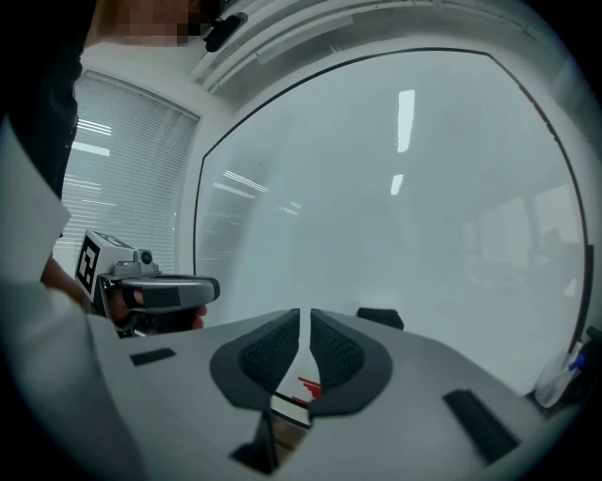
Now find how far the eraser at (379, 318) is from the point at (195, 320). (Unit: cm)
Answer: around 23.9 cm
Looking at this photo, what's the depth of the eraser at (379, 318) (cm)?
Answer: around 16.5 cm
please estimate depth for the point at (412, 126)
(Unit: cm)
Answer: around 17.3 cm
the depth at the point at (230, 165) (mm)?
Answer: around 423 mm
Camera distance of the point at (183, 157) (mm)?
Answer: around 753 mm
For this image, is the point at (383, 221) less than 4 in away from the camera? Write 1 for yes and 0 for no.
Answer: 0
